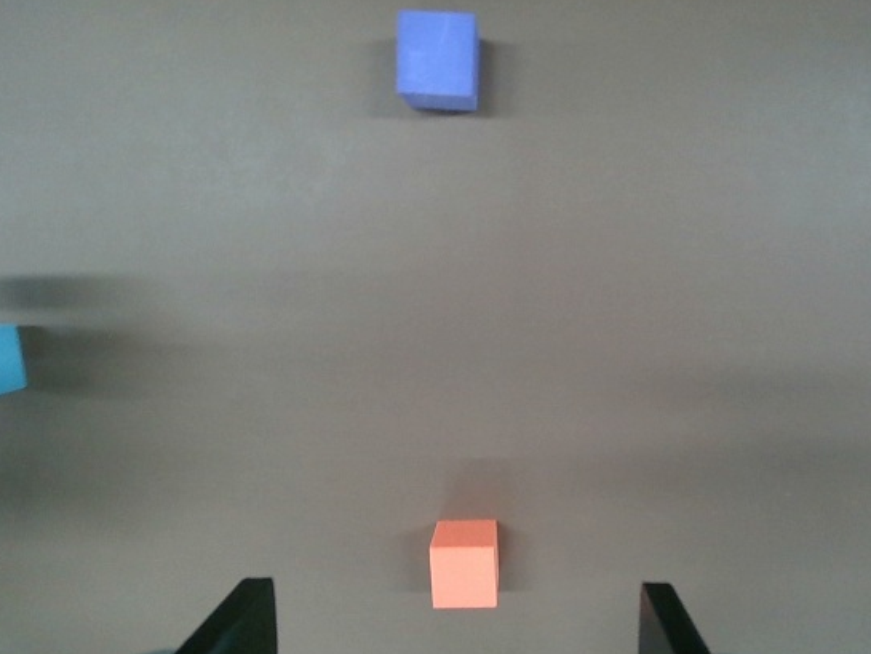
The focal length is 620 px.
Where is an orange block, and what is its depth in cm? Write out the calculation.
Pixel: (462, 549)
Edge pixels: (464, 520), (464, 606)
Size in pixels = 606 - 520 = 86 px
True size ≈ 8.1 cm
Distance from the camera = focal length · true size / size in pixels = 620 · 8.1 / 86 = 58.4 cm
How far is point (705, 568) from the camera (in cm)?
63.7
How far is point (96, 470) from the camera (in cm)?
61.8
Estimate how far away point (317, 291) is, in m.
0.576
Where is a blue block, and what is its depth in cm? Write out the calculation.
Pixel: (438, 42)
Edge pixels: (397, 60), (478, 60)
Size in pixels = 478 - 397 = 81 px
True size ≈ 6.3 cm
Distance from the camera = focal length · true size / size in pixels = 620 · 6.3 / 81 = 48.2 cm
